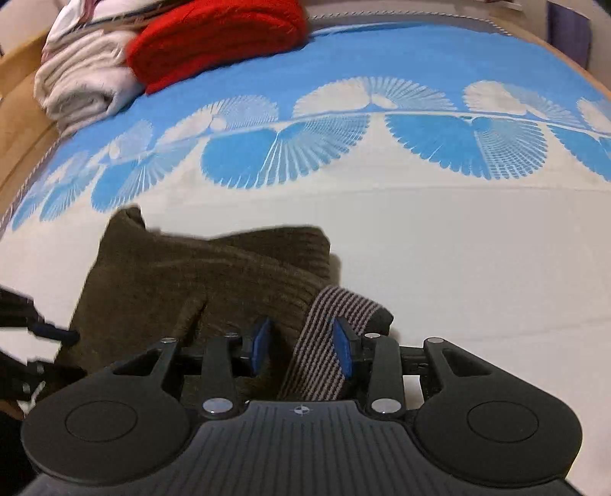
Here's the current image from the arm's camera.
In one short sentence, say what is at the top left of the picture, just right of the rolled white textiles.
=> It is a folded red blanket or towel.
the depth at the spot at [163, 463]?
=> about 3.7 cm
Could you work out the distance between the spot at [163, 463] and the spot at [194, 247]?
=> about 17.3 cm
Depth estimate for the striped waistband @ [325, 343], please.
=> about 14.0 cm
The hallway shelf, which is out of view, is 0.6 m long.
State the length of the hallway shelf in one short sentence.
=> The hallway shelf is 0.6 m long.
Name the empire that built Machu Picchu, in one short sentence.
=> Machu Picchu was built by the Inca Empire.
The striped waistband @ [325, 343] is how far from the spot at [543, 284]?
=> about 21.6 cm
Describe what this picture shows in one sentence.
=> A black gripper with blue-tipped fingers reaches toward a crumpled dark brown garment on a white and blue patterned sheet, with folded textiles stacked at the back.
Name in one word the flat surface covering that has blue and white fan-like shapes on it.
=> Sheet
